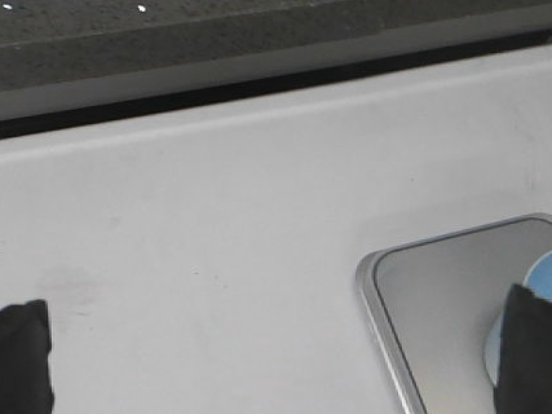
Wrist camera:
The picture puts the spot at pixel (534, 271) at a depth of 0.307 metres.
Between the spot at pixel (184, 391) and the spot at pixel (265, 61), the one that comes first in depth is the spot at pixel (184, 391).
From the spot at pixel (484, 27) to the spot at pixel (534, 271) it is 0.273 metres.
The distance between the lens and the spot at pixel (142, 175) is 0.456 metres.
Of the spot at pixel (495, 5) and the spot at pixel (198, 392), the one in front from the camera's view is the spot at pixel (198, 392).
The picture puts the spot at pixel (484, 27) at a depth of 0.512 metres.
